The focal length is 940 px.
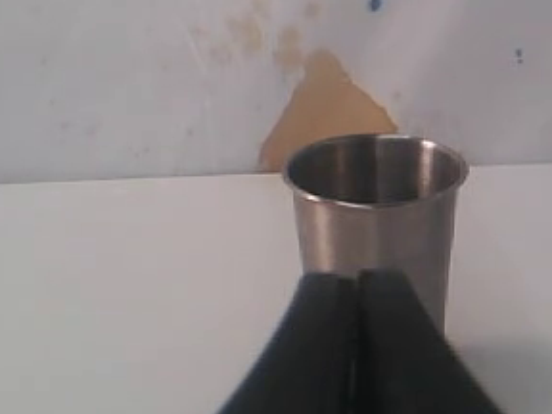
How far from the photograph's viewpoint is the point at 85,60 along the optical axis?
2.354 feet

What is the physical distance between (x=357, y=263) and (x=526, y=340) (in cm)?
14.7

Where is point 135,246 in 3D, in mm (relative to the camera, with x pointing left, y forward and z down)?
(92, 640, 25)

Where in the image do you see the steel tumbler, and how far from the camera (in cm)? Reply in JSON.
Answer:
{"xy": [378, 229], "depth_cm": 40.7}

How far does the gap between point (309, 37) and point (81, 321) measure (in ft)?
0.904

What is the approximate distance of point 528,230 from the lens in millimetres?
636

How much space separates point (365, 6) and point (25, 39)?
255 millimetres

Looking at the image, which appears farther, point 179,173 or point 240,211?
point 179,173

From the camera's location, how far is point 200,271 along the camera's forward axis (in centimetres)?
60.6

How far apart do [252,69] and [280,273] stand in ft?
0.617

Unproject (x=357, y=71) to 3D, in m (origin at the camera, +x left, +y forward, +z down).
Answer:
(-0.062, 0.715, -0.103)

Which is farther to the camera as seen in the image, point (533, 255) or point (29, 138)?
point (29, 138)

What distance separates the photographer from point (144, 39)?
0.709m

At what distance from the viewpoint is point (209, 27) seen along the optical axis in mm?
703

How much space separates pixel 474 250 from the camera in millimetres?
614

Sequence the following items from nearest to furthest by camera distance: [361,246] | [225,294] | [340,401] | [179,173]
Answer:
[340,401] < [361,246] < [225,294] < [179,173]

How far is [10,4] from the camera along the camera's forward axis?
701 mm

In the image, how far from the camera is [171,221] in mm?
676
